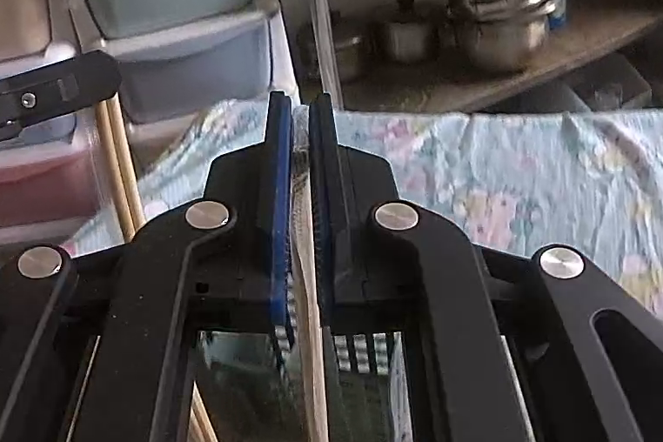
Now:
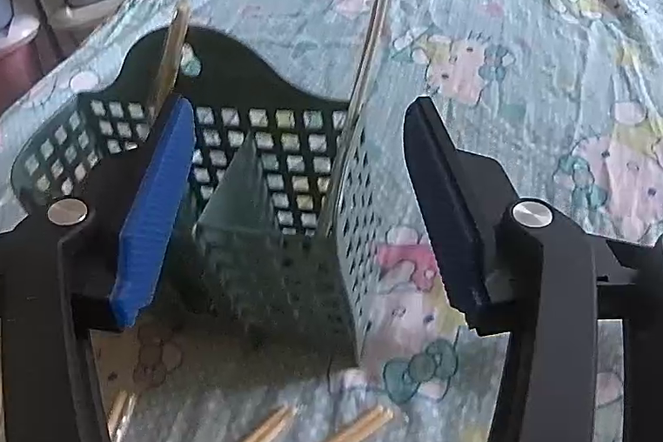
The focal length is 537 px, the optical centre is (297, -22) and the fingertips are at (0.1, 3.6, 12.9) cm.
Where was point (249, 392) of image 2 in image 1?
out of view
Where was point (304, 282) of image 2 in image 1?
[358, 406]
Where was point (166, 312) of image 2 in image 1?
[240, 419]
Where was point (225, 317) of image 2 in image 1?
[290, 426]
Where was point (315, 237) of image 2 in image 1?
[370, 376]
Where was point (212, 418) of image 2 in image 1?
out of view
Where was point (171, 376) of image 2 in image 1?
out of view
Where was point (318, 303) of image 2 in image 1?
[367, 421]
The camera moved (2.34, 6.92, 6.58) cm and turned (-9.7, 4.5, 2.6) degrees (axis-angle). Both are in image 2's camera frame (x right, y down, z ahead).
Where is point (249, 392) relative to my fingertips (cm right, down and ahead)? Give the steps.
Same point in image 1: out of view, so can't triangulate
Depth ≈ 21.1 cm
Right of the camera ≈ -2.4 cm
Down from the camera ≈ 21.0 cm
Offset = (right, down, depth) - fingertips = (-2.4, 21.0, 21.1) - (0.1, 3.6, 12.9) = (-2.5, 17.4, 8.2) cm
Is that point where the fingertips would close? no
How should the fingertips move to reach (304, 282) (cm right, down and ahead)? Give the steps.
Same point in image 1: (358, 406)
Lens distortion: too large to triangulate
Depth ≈ 20.1 cm
Right of the camera ≈ 0.3 cm
Down from the camera ≈ 12.9 cm
Offset = (right, down, depth) - fingertips = (0.3, 12.9, 20.1) - (0.1, 3.6, 12.9) = (0.2, 9.3, 7.2) cm
Is that point where the fingertips would close? no
